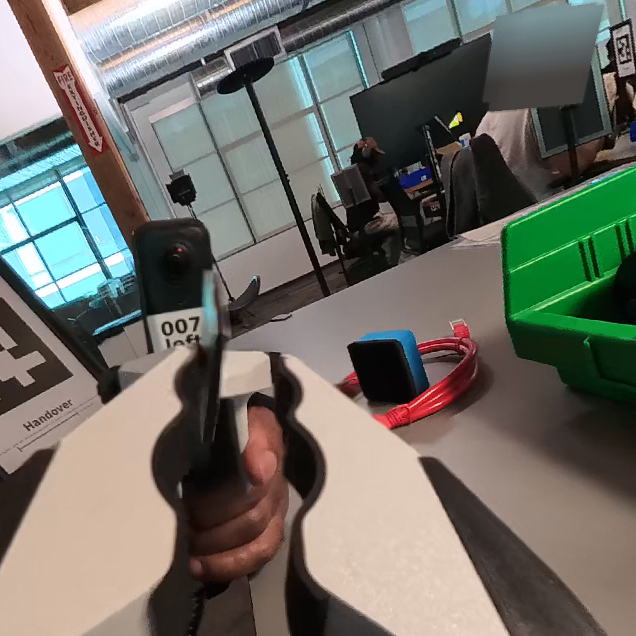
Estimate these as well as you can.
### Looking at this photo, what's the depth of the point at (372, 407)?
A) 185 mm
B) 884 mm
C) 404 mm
C)

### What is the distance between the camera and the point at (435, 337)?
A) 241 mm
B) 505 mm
B)

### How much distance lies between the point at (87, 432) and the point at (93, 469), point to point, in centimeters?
1.1 cm

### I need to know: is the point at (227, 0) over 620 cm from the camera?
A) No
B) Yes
A)

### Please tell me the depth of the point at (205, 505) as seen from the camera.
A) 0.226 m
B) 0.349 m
A)

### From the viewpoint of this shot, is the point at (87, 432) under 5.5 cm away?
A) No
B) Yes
A)

